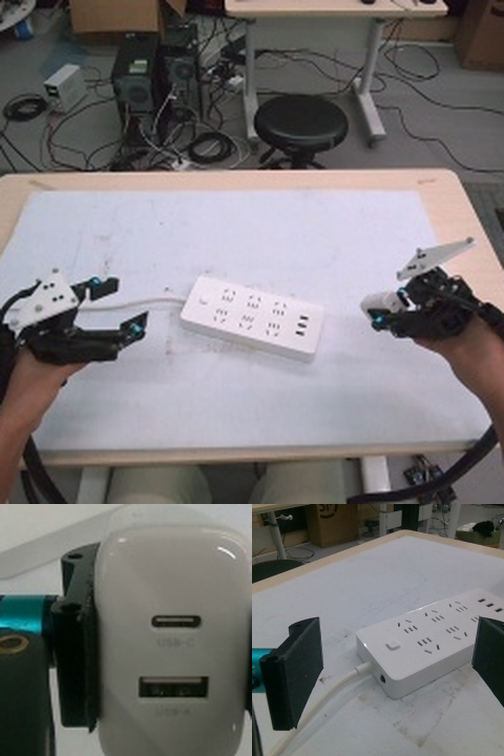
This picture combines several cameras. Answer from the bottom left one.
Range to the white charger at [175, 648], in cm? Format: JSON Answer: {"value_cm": 9}
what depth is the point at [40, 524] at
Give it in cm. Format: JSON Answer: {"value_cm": 19}
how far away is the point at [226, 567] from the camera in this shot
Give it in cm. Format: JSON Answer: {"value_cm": 9}
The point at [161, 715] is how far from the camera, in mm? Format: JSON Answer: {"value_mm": 96}
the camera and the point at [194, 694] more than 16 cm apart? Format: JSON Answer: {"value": false}
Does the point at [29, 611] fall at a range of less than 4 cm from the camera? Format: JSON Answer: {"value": false}
